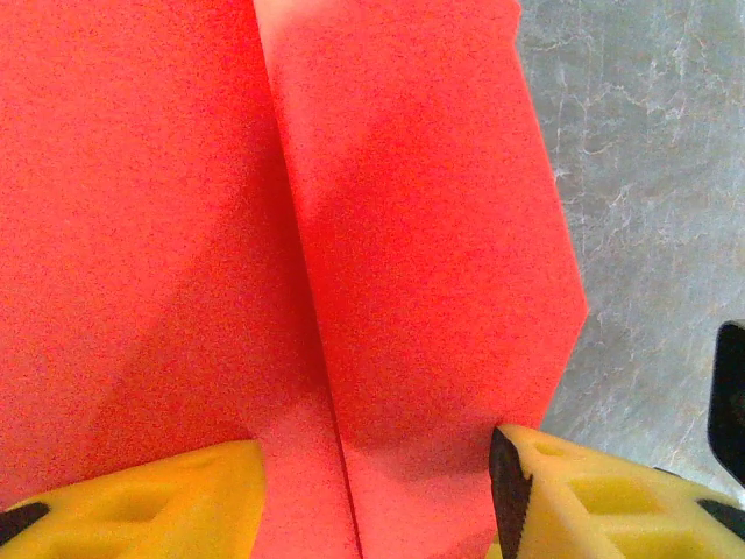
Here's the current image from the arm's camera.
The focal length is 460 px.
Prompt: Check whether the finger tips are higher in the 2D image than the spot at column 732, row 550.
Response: yes

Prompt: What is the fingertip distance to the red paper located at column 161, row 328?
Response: 49 millimeters

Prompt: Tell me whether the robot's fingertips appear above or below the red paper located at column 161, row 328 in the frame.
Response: below

